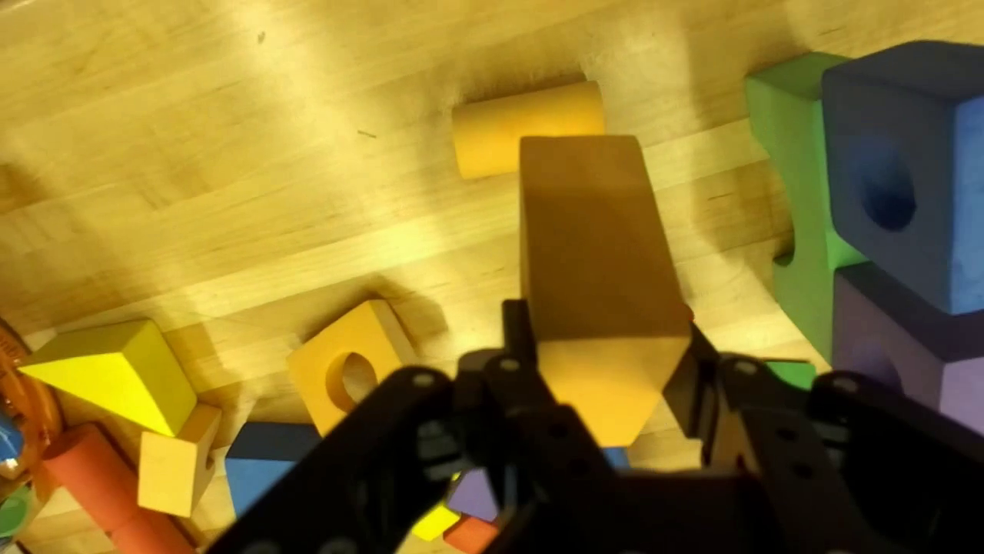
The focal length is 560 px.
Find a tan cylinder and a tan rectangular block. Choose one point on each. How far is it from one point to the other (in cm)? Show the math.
Tan cylinder: at (499, 131), depth ≈ 27.7 cm
Tan rectangular block: at (596, 243), depth ≈ 14.6 cm
Gap across the image ≈ 6.7 cm
Depth gap = 27.7 − 14.6 = 13.1 cm
Straight-line distance = √(gap across the image² + depth gap²) = √(6.7² + 13.1²) = 14.7 cm
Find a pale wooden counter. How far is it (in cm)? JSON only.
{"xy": [292, 224], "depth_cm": 34.2}
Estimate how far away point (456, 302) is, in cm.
36.6
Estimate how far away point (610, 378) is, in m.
0.147
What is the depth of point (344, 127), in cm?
31.5
